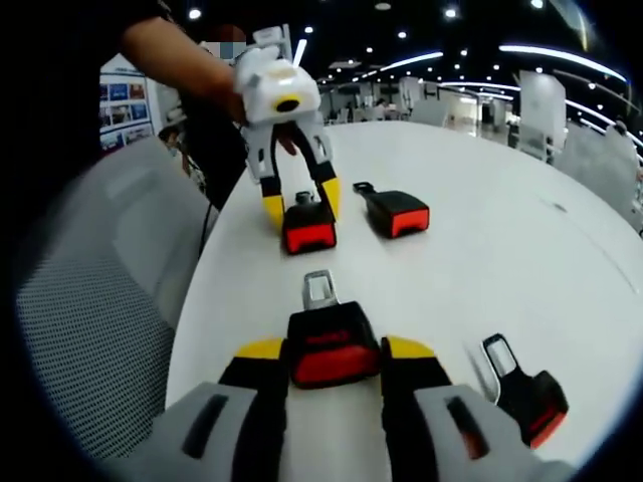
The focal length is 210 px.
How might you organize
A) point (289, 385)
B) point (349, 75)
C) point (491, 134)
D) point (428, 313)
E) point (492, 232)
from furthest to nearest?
point (349, 75), point (491, 134), point (492, 232), point (428, 313), point (289, 385)

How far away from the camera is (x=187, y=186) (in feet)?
0.930

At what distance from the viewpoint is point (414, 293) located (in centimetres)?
15.3

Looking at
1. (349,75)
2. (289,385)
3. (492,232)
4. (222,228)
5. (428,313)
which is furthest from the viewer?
(349,75)

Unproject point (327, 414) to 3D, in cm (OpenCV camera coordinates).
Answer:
(-0.1, 9.4, 9.1)

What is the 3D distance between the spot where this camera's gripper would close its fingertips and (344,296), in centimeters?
4.4

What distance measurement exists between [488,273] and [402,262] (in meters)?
0.086

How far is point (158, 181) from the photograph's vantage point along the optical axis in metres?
0.221

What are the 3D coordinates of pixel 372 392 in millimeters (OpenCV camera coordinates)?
(25, 84, 99)

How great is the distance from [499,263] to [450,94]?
6688 millimetres

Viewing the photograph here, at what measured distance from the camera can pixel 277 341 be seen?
9.9 centimetres

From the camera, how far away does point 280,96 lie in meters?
0.149

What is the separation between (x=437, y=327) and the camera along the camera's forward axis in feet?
0.412

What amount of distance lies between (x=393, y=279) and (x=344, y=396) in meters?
0.101

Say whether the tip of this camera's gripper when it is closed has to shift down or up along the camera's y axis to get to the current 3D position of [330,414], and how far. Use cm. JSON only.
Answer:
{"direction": "down", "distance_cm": 3.2}

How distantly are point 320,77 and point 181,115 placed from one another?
5040 millimetres

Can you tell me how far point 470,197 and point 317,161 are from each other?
24.1cm

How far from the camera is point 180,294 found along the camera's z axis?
19.9cm

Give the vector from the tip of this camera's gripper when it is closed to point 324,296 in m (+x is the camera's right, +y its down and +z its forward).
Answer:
(-0.007, -0.024, 0.030)

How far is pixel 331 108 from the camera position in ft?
17.279

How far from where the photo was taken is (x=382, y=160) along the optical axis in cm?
46.2

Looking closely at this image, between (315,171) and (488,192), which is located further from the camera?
(488,192)

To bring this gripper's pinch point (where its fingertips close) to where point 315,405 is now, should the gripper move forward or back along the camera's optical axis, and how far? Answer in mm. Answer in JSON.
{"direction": "back", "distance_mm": 29}

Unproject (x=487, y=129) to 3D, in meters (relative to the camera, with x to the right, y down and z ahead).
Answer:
(4.191, -3.085, 3.739)

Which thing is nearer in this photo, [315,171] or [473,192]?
[315,171]

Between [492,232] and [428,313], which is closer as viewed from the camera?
[428,313]

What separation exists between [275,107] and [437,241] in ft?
0.675
